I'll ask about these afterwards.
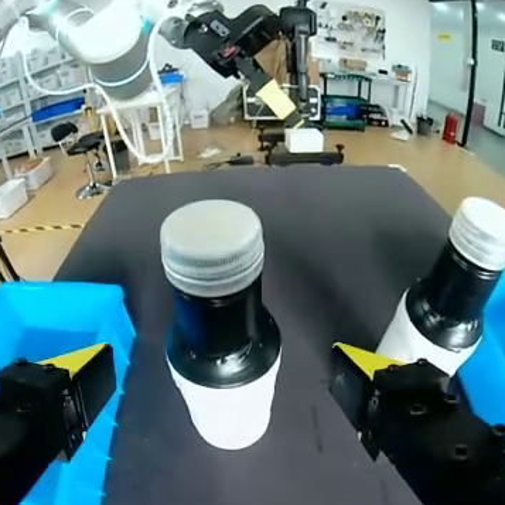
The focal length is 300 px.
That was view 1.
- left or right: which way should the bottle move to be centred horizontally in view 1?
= left
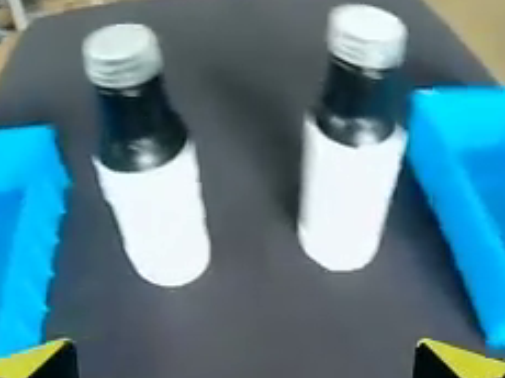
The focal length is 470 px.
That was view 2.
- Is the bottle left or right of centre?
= left
